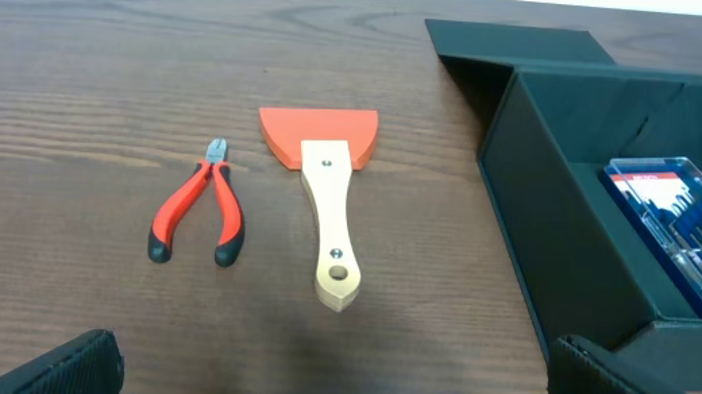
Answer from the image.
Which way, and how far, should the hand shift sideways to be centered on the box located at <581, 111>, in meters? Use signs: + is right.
0.173
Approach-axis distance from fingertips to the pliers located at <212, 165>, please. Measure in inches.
8.3
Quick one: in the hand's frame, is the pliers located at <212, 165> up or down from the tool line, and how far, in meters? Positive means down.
0.038
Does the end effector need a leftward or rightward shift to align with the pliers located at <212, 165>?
left
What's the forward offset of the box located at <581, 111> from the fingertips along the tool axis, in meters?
0.236
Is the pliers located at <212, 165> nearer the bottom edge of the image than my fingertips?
no
